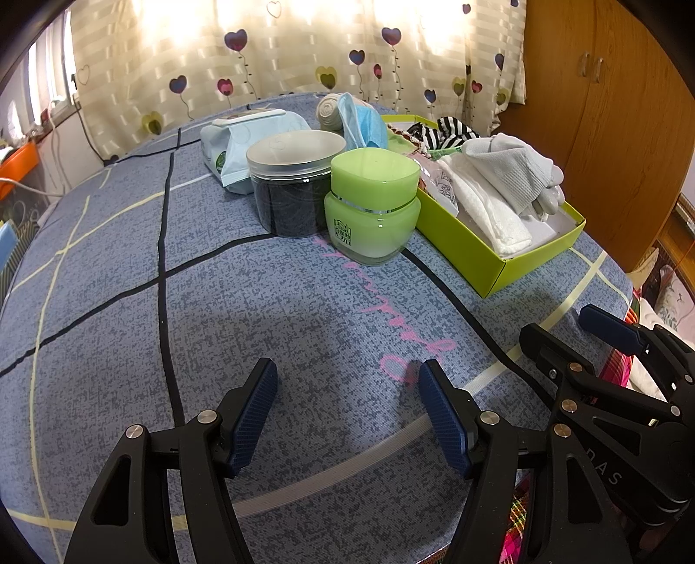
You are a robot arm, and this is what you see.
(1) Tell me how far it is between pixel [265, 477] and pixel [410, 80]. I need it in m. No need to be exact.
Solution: 0.92 m
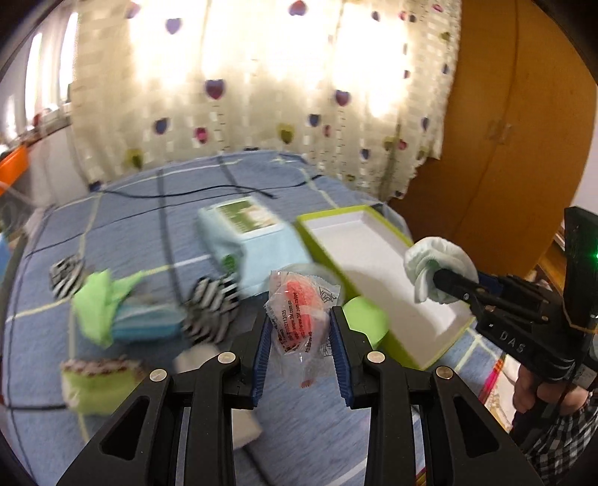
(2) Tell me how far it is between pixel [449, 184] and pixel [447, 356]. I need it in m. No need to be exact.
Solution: 0.88 m
